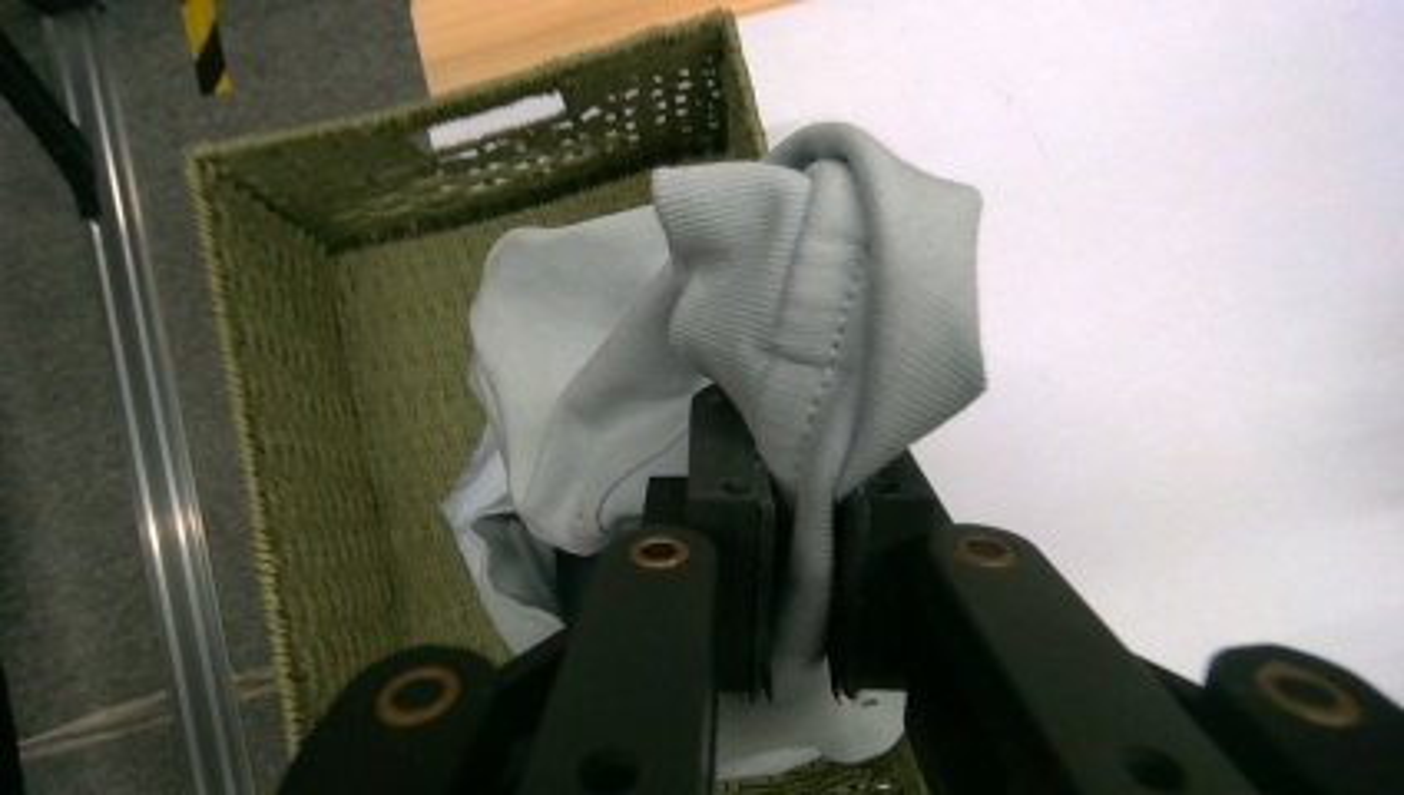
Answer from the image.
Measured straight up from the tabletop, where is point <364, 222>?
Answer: Roughly 2.6 cm
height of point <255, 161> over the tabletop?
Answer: Roughly 10.0 cm
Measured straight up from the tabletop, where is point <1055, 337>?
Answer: Roughly 0.0 cm
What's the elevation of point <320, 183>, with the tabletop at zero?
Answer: Roughly 6.8 cm
